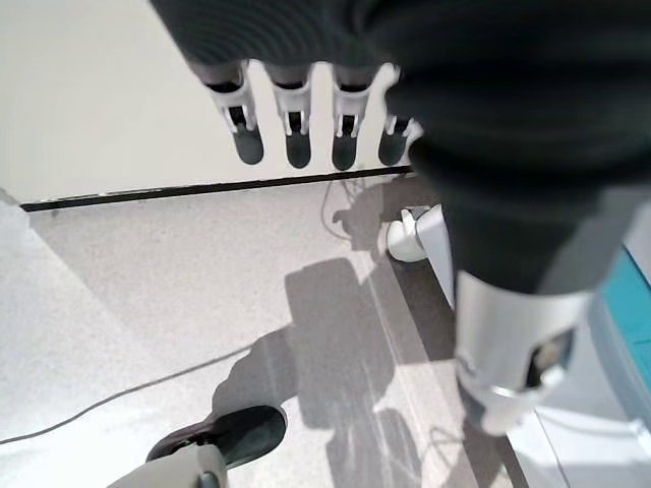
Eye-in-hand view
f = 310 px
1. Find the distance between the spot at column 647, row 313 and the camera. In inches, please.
11.2 inches.
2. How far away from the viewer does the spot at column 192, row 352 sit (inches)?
20.7 inches.
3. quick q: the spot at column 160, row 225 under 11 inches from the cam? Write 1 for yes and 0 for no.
0
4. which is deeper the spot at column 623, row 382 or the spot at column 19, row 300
The spot at column 19, row 300.
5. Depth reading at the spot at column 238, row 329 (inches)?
21.6 inches.
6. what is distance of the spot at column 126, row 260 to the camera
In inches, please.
21.9 inches.
